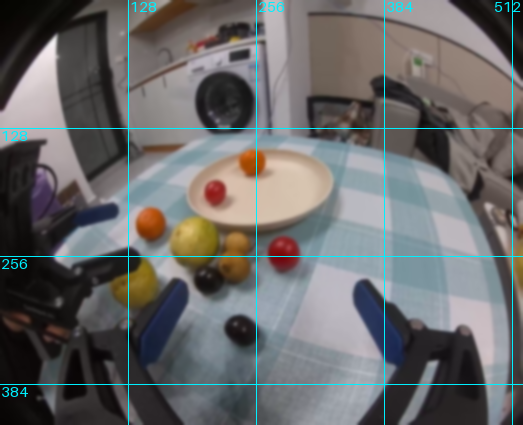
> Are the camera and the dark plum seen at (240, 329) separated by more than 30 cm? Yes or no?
No.
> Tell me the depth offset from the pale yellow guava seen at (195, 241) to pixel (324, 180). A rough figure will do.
About 10 cm.
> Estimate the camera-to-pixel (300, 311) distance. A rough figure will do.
About 15 cm.
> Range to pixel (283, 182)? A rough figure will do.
About 29 cm.
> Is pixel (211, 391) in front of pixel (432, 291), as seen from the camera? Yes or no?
Yes.
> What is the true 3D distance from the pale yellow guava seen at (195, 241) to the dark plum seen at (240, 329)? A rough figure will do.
About 8 cm.
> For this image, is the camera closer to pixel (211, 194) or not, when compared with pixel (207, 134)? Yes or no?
Yes.
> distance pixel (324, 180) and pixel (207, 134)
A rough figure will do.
About 151 cm.
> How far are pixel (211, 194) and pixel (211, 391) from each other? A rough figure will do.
About 22 cm.
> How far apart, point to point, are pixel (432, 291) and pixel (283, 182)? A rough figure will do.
About 24 cm.
